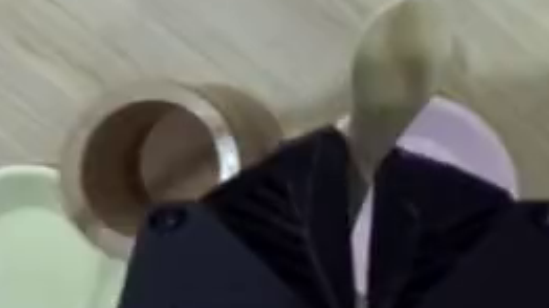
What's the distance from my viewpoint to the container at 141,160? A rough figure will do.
281 millimeters
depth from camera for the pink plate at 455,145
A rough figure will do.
283 millimeters
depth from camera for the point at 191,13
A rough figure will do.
306 millimeters
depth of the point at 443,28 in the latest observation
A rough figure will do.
294 millimeters
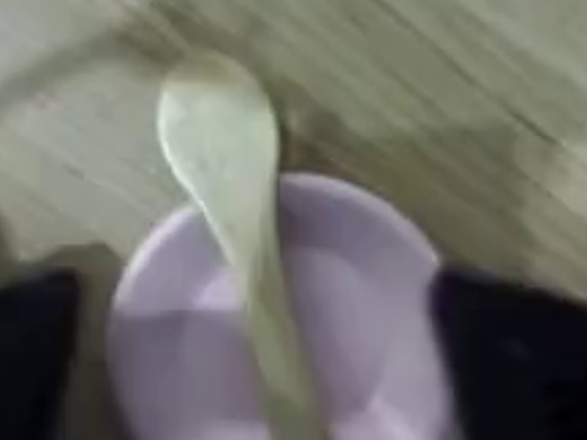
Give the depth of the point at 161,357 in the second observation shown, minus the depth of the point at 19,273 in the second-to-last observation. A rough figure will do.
-86 millimeters
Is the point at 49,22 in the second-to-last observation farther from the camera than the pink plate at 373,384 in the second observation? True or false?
true
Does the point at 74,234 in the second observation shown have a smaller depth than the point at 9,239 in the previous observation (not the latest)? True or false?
true
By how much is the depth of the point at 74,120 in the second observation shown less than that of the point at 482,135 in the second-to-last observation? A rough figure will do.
56 millimeters
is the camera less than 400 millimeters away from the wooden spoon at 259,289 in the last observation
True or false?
true
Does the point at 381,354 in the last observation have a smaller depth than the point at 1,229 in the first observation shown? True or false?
true
